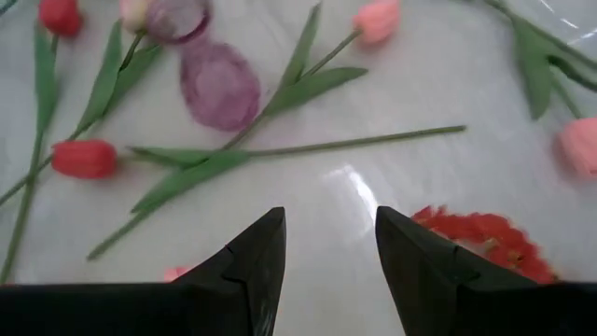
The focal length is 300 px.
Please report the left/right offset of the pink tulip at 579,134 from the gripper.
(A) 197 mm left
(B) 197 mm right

B

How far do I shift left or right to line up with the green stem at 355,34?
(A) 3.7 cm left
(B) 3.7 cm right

B

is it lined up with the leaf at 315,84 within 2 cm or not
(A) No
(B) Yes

A

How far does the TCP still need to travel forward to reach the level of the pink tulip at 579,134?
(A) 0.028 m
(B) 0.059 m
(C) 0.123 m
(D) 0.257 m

C

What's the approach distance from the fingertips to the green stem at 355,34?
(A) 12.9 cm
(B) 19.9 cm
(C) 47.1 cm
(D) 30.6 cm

B

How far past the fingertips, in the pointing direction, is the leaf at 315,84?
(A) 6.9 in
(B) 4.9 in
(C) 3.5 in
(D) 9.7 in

A

